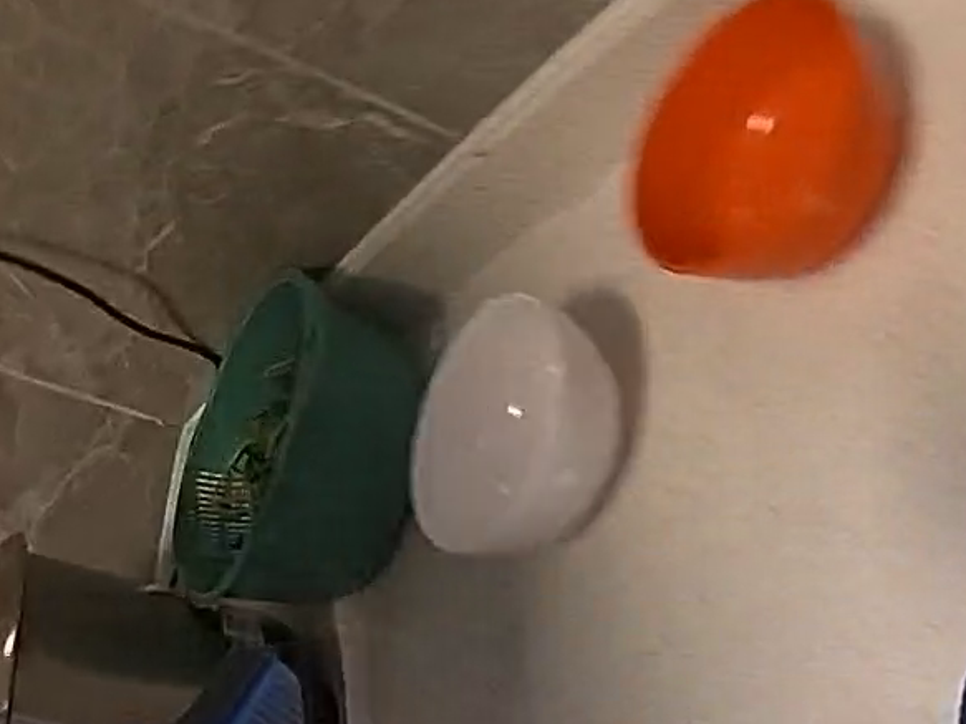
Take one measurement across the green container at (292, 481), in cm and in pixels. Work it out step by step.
Actual size ≈ 17.3 cm
Edge pixels: (280, 601), (319, 283)
Size in pixels = sqrt((319 - 280)^2 + (601 - 283)^2) = 320 px
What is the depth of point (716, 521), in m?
0.359
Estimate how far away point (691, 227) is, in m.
0.372
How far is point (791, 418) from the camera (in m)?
0.347
